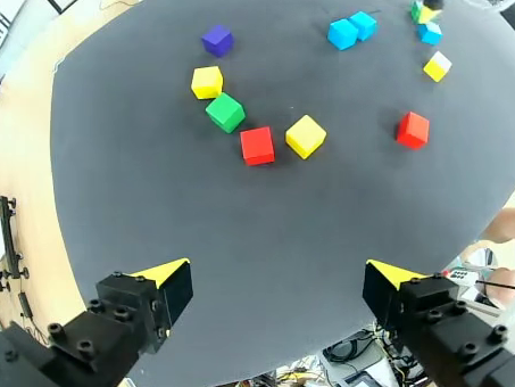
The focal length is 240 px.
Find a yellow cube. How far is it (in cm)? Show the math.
Location: (305, 136)
Endpoints: (293, 124), (316, 147)
Size in the image = √((316 - 293)² + (147 - 124)²) = 33 px
Real size ≈ 3.3 cm
Depth = focal length × real size / size in the image = 240 × 3.3 / 33 = 24.0 cm
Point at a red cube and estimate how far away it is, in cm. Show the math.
Location: (257, 145)
Endpoints: (243, 149), (272, 143)
Size in the image = √((272 - 243)² + (149 - 143)²) = 30 px
Real size ≈ 3.0 cm
Depth = focal length × real size / size in the image = 240 × 3.0 / 30 = 24.0 cm
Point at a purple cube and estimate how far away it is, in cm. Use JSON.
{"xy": [218, 39], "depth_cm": 27.6}
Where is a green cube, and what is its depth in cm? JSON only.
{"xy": [224, 110], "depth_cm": 25.0}
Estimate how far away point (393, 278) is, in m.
0.08
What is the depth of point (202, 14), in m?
0.33
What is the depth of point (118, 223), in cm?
25.6
